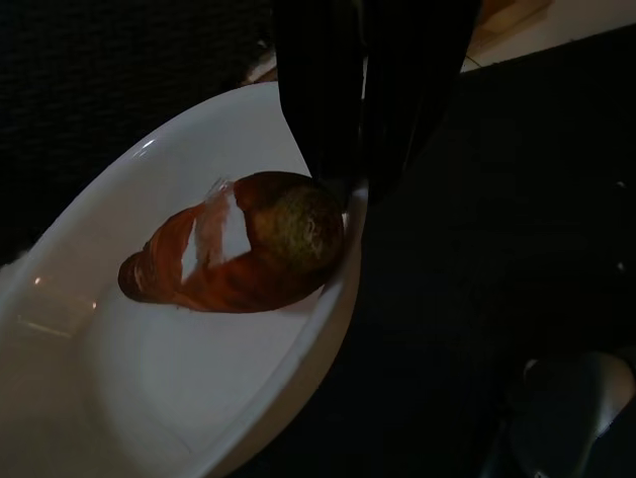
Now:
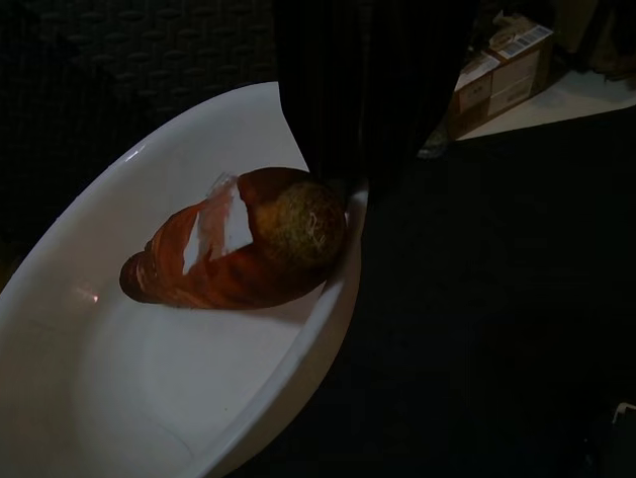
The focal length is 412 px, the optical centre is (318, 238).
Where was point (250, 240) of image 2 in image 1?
moved
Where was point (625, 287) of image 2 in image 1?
out of view
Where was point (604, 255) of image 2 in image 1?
out of view
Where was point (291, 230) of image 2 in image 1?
moved
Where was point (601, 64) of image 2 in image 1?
out of view
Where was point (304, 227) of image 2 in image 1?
moved
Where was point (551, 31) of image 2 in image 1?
out of view
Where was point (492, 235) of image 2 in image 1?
out of view
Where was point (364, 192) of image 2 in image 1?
on the gripper
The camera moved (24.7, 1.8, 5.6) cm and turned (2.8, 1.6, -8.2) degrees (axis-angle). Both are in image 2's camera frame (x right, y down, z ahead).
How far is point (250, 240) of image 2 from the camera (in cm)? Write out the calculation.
Same point in image 1: it moved, so can't triangulate
Depth ≈ 9.4 cm
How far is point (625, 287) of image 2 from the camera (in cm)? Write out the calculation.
Same point in image 1: out of view, so can't triangulate
Depth ≈ 43.0 cm
